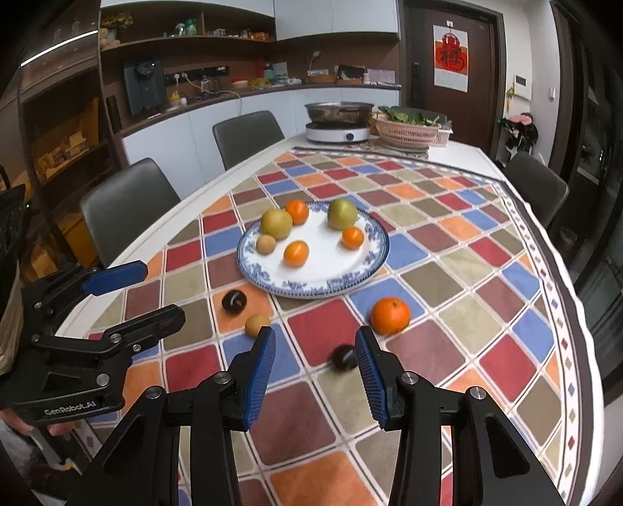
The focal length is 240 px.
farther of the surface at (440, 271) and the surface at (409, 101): surface at (409, 101)
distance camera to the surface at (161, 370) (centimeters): 21.1
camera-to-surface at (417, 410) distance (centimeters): 6.1
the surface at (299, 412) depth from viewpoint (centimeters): 18.4
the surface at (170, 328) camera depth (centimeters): 11.8
